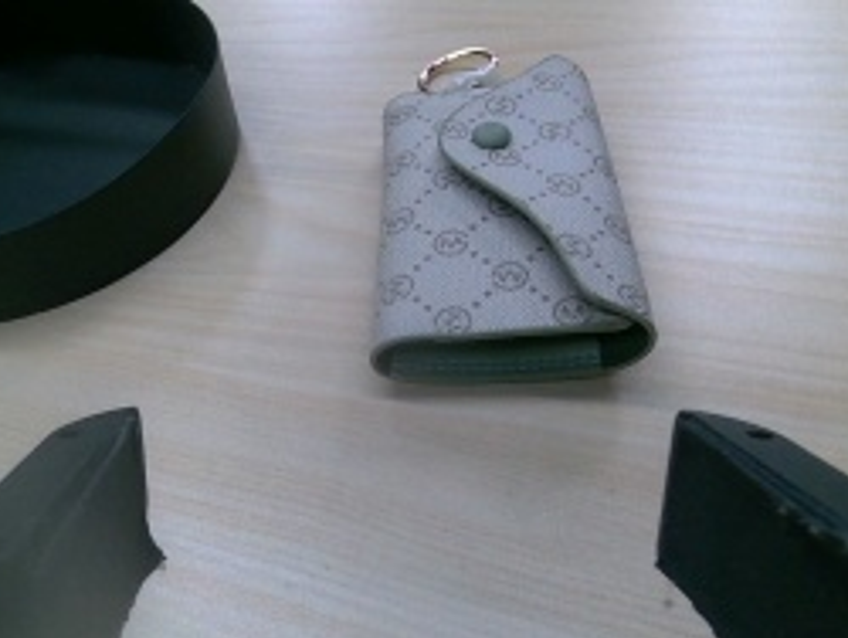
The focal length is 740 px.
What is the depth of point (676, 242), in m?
0.20
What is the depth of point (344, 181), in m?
0.24
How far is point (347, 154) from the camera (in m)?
0.25
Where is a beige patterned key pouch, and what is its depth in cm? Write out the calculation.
Position in the image: (510, 283)
Opposite edges: (381, 265), (621, 205)
Apparent size = √((621 - 381)² + (265 - 205)²) = 247 px
True size ≈ 6.1 cm
Distance from the camera = focal length × true size / apparent size = 740 × 6.1 / 247 = 18.3 cm
